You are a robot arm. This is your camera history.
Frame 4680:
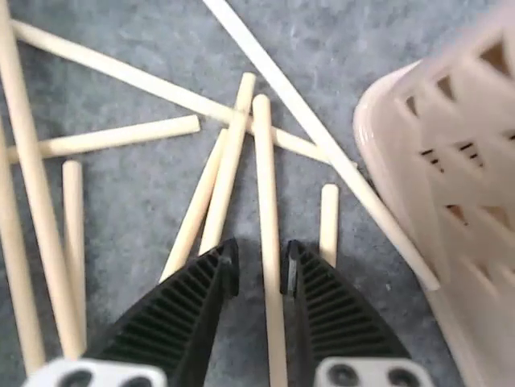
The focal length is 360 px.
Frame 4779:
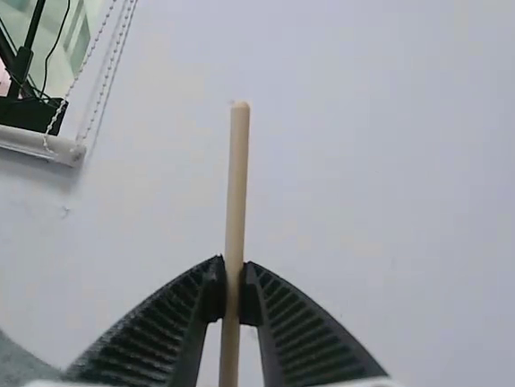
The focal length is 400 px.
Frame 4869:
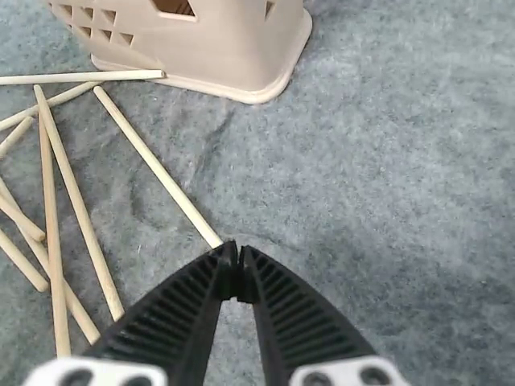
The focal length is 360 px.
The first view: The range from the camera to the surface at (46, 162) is 0.126 metres.
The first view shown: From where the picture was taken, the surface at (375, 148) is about 0.133 metres away.
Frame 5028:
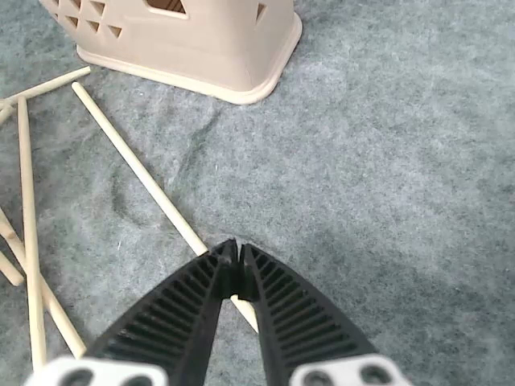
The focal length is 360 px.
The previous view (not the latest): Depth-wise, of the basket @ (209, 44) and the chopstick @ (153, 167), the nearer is the basket.
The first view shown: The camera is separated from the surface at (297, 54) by 0.136 metres.
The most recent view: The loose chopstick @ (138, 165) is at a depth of 0.200 metres.
